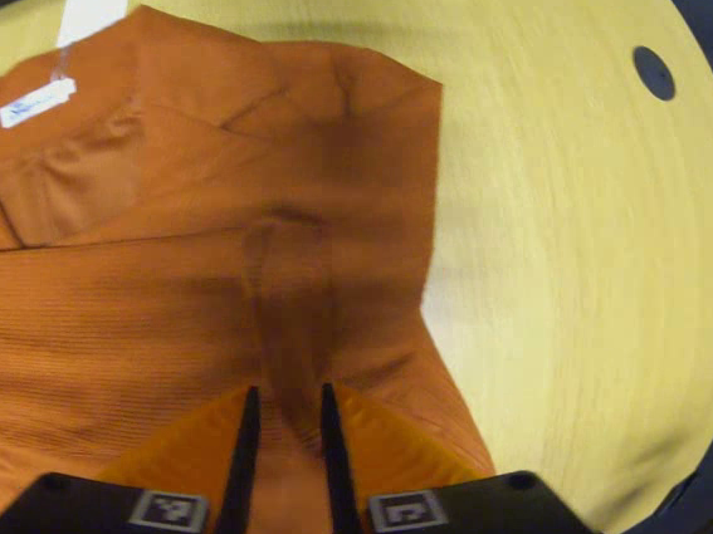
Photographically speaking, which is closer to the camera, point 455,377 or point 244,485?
point 244,485

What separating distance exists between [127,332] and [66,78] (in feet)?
0.58

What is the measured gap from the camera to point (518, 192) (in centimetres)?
21.5

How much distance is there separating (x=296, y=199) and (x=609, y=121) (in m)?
0.22

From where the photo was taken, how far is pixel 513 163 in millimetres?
213

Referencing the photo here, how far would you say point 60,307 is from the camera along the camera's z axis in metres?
0.18

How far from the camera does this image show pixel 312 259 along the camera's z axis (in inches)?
7.64

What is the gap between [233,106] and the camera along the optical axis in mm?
183

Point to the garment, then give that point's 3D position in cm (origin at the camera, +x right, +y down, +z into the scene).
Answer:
[151, 268], at (-10.3, 0.3, 18.5)

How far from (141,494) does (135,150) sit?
186 mm

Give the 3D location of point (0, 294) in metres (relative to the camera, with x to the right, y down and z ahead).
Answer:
(-0.212, 0.027, 0.173)

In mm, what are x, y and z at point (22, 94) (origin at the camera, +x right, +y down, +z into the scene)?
(-208, -120, 165)

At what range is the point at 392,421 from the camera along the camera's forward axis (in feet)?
0.39

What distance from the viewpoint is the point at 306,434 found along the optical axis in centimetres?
20.3

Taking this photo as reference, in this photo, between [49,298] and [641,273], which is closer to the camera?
[49,298]

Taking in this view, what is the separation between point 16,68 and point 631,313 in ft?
1.51

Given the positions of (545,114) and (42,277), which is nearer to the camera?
(42,277)

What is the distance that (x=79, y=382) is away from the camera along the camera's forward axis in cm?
18.4
